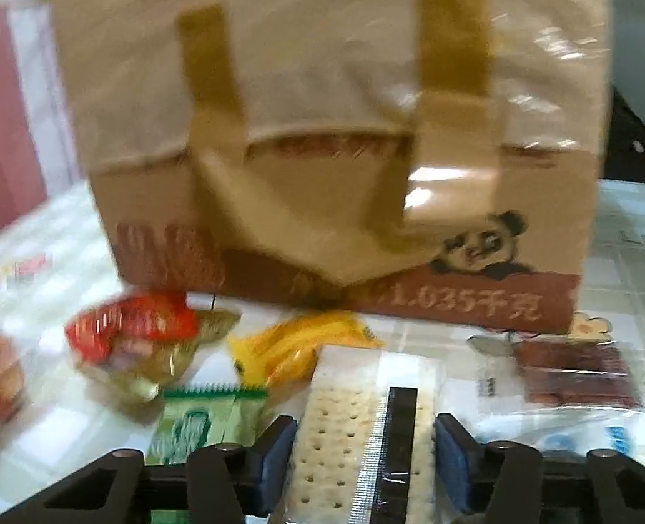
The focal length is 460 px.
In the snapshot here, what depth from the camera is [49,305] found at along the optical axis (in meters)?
0.309

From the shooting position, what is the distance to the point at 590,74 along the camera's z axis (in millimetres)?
143

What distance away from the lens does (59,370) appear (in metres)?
0.237

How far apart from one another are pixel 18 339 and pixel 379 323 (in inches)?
9.80

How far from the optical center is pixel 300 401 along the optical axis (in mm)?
194

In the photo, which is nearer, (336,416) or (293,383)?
(336,416)

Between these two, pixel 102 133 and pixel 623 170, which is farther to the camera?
pixel 623 170

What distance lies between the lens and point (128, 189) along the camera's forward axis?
25.7cm

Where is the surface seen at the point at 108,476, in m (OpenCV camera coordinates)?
(-0.043, 0.040, 0.077)

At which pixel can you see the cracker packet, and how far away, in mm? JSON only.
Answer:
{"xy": [359, 448], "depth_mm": 121}

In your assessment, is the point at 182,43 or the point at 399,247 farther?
the point at 182,43

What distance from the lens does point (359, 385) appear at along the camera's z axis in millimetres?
140

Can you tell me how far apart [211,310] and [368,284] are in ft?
0.309

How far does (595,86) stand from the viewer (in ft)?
0.475

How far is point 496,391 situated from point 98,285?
0.283 metres

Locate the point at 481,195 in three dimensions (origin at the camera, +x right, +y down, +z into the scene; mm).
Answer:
(52, -23, 147)

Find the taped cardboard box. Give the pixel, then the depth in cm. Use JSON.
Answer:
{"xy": [340, 147], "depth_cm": 19.8}

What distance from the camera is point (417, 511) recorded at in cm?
10.4

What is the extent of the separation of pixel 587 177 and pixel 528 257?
45mm
